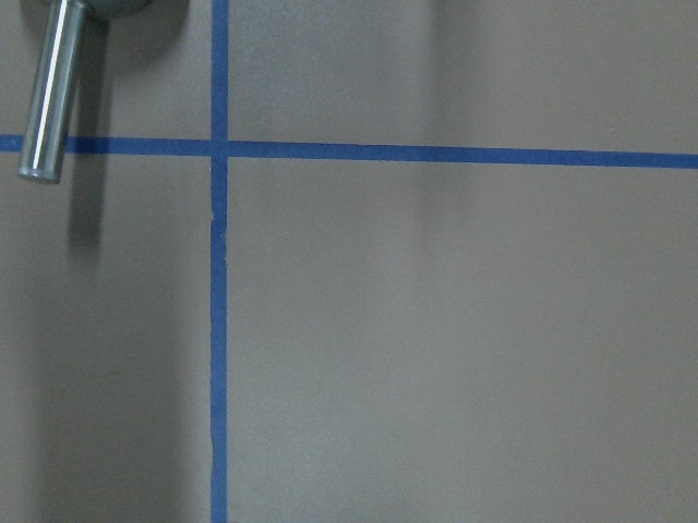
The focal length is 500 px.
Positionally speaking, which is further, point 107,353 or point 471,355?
point 471,355

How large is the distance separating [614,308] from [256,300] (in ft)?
0.788

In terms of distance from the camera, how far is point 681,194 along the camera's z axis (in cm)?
34.6

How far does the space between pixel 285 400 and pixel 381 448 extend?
70 millimetres

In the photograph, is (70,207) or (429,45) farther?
(429,45)

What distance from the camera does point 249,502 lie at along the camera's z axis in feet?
1.045

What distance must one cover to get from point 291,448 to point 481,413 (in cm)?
12.6

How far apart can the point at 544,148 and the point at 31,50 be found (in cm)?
32.3

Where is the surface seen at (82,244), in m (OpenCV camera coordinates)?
(-0.161, -0.009, 0.302)

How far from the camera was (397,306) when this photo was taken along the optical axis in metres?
0.326

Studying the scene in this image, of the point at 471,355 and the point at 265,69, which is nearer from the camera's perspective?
the point at 265,69

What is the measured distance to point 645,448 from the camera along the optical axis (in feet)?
1.144

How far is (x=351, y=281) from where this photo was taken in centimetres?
32.2

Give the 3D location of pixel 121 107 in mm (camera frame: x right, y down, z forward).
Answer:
(-137, -92, 302)

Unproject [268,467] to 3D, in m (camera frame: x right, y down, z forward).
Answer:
(-0.052, 0.132, 0.319)

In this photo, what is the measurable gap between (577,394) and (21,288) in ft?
1.181

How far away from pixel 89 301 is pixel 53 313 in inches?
0.86

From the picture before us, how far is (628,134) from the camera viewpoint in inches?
13.41

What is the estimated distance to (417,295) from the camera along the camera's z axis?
1.073 ft

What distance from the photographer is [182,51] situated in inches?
12.02

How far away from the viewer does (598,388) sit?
0.343 m
